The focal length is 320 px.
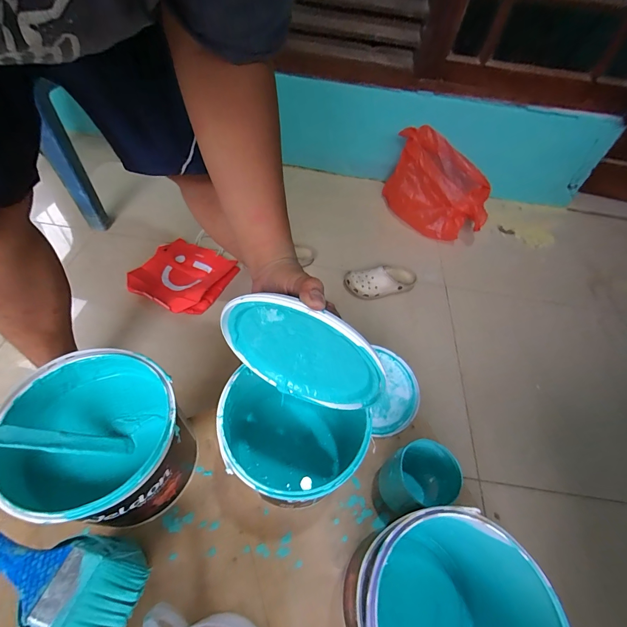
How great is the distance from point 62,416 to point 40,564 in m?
0.149

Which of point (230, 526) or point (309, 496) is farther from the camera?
point (230, 526)

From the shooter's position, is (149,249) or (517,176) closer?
(149,249)

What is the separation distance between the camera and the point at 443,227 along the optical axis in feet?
3.638

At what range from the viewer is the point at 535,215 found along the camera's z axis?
4.001ft

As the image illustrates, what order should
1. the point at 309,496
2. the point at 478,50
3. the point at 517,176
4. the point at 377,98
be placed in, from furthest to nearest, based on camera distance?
the point at 517,176
the point at 377,98
the point at 478,50
the point at 309,496

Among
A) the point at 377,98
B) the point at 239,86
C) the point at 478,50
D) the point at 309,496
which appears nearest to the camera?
the point at 239,86

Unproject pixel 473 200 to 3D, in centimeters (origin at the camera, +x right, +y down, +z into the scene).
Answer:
(52.7, -37.3, 106.5)

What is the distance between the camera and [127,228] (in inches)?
41.77

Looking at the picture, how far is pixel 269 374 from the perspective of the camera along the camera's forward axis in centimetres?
39.4

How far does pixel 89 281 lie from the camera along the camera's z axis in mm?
980

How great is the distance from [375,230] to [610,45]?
0.807 metres

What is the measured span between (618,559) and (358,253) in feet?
3.504

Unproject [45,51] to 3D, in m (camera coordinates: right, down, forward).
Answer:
(-0.201, -0.197, 0.242)

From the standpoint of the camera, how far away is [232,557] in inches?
17.34

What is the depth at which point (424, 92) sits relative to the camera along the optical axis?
107.3 centimetres

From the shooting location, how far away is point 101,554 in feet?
1.085

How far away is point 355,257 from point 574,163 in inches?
33.76

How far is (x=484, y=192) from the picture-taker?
3.636ft

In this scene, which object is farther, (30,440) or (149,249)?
(149,249)

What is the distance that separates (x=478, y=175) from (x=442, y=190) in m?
0.205

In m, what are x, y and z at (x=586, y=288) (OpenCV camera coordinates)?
(0.950, -0.086, 1.121)

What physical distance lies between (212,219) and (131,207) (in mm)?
579
